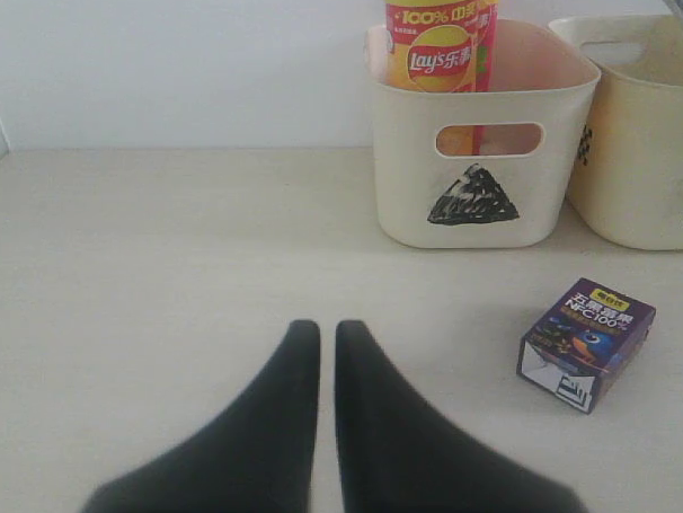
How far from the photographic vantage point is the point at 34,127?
2.251 ft

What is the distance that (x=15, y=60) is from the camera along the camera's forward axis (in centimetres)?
63.8

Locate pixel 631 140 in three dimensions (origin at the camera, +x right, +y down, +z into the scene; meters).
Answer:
(0.222, -0.089, 0.428)

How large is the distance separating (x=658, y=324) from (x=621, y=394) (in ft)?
0.27

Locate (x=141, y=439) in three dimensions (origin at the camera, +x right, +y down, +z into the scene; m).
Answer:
(-0.118, 0.108, 0.335)

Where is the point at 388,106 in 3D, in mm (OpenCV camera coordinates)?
(36, -114, 418)

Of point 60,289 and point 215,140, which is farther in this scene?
point 215,140

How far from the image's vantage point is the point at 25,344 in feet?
1.33

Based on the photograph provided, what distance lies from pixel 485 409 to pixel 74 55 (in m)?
0.59

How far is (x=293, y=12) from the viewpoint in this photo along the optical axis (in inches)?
23.56

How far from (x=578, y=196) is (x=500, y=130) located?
117mm

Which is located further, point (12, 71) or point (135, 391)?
point (12, 71)

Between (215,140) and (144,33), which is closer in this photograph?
(144,33)

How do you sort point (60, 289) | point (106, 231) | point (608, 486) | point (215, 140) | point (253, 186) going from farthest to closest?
point (215, 140) → point (253, 186) → point (106, 231) → point (60, 289) → point (608, 486)

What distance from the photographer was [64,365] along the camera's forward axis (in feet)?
1.27

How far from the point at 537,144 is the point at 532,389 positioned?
19.1 centimetres

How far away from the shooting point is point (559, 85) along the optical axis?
0.50 m

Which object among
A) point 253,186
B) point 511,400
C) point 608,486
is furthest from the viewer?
point 253,186

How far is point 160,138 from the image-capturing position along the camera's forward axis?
2.258 feet

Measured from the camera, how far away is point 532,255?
1.567ft

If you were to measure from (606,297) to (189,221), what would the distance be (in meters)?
0.37

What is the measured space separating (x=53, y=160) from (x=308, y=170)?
321 mm

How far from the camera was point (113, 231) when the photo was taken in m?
0.53
